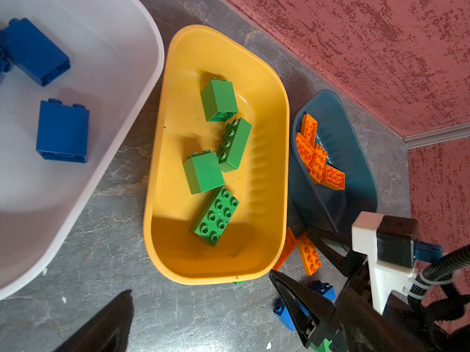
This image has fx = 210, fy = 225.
**Question:** If I drag the orange brick at (292, 241) straight away from the glossy square blue brick at (62, 129), which way does it move in the image, left or right?
**Answer:** right

**Question:** If an object sitting exactly at the photo's centre swapped places with the white tub at (15, 197), which way would that object move, left or right?
**Answer:** left

**Question:** Suppose the frame gets spun around a half turn. Would the glossy square blue brick at (62, 129) then be to the right or left of the orange brick at (292, 241)?
**Answer:** right

